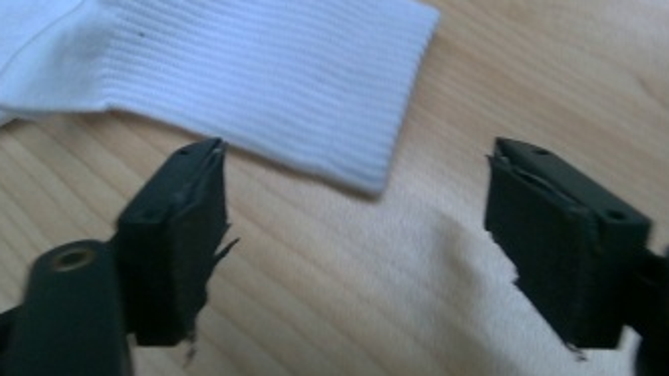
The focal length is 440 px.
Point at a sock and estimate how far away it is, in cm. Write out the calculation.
Pixel: (232, 41)
Edges: (79, 7), (412, 83)
Span in the image = sqrt((412 - 79)^2 + (83 - 7)^2) = 342 px
Real span ≈ 11.6 cm
Distance = focal length * real span / span in the image = 440 * 11.6 / 342 = 14.9 cm
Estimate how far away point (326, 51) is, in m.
0.16
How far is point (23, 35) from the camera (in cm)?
17.4
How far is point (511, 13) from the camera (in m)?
0.16
